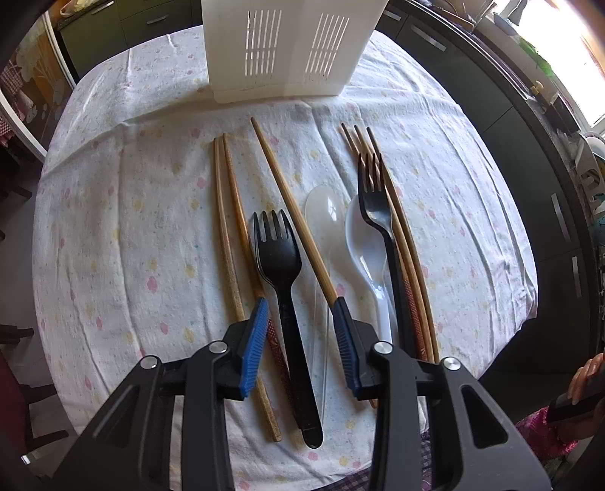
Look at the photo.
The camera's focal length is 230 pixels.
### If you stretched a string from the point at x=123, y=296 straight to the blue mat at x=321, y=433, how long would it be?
Blue mat not found

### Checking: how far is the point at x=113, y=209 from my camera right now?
0.138m

